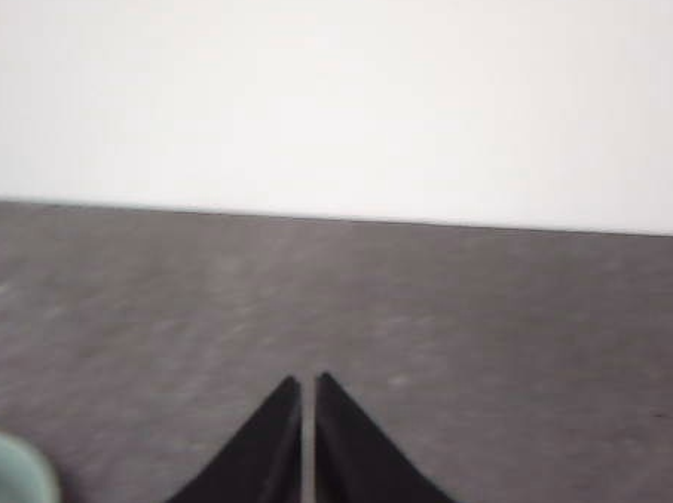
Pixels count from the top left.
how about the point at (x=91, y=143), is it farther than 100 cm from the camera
No
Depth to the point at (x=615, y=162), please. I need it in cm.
70.0 cm
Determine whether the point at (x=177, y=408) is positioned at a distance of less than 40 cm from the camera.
No
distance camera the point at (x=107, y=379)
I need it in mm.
538 mm
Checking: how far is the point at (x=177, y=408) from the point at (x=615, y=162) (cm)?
49.7 cm
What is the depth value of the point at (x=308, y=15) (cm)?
67.2 cm
